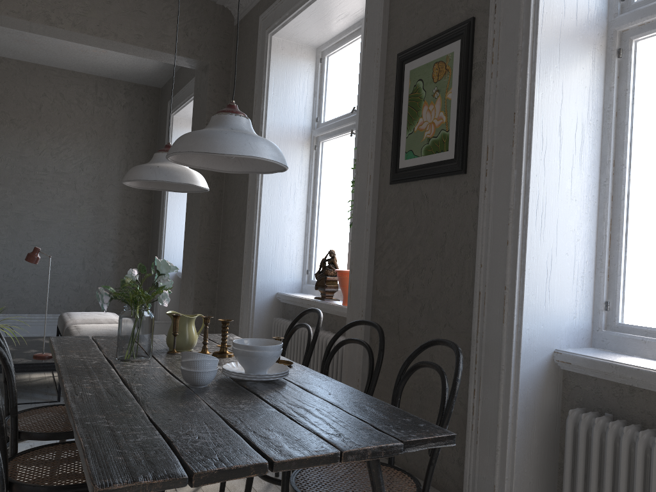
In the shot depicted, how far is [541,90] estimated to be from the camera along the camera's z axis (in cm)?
196

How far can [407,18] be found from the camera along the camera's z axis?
2.64 m

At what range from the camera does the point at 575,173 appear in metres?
2.05

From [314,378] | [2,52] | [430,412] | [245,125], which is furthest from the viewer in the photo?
[2,52]

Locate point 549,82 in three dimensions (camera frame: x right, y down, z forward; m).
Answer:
(0.68, -0.57, 1.97)

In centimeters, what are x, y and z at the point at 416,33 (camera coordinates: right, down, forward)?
(29, -96, 257)

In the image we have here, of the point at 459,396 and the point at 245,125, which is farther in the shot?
the point at 459,396

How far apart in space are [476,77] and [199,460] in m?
1.69

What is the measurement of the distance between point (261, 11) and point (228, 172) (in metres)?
2.87

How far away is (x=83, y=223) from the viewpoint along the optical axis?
7101mm

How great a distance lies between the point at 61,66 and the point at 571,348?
698cm

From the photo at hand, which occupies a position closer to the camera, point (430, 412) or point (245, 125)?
point (245, 125)

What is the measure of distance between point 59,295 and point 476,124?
6.38 metres

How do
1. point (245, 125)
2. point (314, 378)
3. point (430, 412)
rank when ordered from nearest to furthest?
point (245, 125) < point (314, 378) < point (430, 412)

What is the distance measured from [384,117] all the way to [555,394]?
148cm

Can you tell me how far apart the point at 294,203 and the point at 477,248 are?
2.35 metres

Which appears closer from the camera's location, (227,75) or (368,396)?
(368,396)

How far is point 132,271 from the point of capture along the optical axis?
7.59ft

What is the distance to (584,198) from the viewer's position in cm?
207

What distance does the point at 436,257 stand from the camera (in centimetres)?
234

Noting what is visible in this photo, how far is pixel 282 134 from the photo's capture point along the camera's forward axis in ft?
13.7

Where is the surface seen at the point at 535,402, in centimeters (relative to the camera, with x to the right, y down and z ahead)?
(63, 54, 195)

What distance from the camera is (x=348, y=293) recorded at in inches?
114
